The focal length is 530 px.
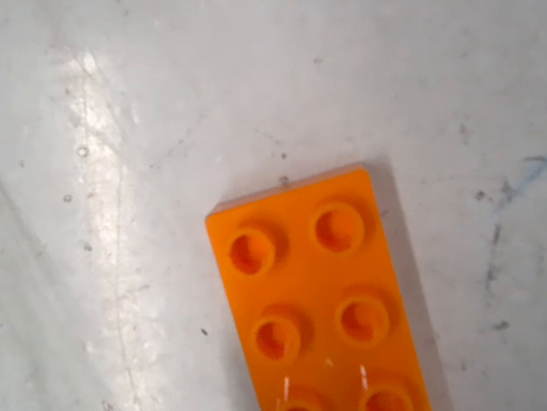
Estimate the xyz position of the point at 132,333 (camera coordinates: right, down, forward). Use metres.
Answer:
(-0.032, 0.027, 0.118)

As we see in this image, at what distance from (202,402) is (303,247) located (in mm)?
44

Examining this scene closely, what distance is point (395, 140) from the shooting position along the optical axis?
105 millimetres

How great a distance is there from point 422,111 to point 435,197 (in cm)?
1.6

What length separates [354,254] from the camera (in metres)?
0.10

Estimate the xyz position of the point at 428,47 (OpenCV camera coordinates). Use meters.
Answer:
(0.028, -0.027, 0.101)

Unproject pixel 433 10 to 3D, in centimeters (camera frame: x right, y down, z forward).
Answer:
(2.9, -3.3, 10.0)

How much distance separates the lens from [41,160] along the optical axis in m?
0.11

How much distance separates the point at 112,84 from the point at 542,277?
0.300 ft

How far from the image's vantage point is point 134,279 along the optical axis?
0.12 meters

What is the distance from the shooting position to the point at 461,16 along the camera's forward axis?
0.10m

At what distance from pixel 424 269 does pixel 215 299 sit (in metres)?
0.04

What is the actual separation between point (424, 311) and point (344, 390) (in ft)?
0.07

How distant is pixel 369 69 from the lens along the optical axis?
0.10m

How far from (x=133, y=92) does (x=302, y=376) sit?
6.3 cm

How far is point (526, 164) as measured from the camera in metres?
0.10

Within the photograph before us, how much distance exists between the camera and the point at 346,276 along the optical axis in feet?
0.33

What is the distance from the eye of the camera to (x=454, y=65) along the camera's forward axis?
4.00 inches
